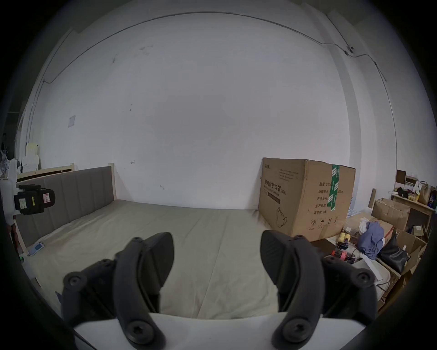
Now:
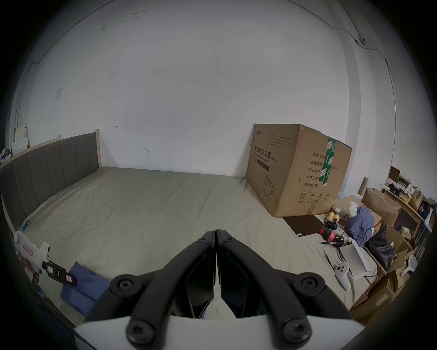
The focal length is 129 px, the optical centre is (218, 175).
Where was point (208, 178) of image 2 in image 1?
[222, 213]
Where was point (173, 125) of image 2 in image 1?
[186, 163]
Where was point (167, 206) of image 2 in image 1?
[187, 242]
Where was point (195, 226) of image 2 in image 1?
[215, 260]
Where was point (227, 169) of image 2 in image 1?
[240, 203]
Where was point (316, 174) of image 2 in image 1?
[324, 201]
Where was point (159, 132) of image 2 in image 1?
[174, 170]
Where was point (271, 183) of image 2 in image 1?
[283, 215]
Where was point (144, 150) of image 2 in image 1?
[159, 186]
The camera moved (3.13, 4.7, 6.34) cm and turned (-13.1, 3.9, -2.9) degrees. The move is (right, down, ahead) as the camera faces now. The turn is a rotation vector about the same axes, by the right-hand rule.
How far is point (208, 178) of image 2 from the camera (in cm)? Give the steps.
Same point in image 1: (222, 213)
Lens distortion: small
Without the rotation = (222, 213) rotated by (13.1, -3.9, 2.9) degrees = (212, 182)
Shift in x = 212 - 208 = 4 px, too small to triangulate
Estimated depth ≈ 104.5 cm
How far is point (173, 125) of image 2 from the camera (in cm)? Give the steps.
Same point in image 1: (186, 163)
Lens distortion: too large to triangulate
Estimated depth ≈ 98.6 cm
